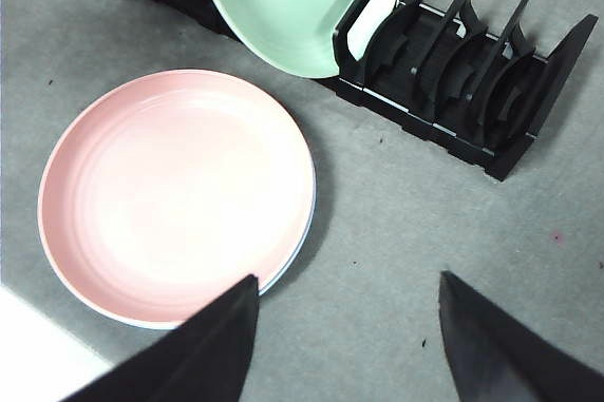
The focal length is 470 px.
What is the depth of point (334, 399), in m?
0.33
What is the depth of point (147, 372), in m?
0.08
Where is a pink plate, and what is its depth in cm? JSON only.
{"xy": [174, 192], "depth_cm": 38.4}
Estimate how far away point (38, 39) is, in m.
0.45
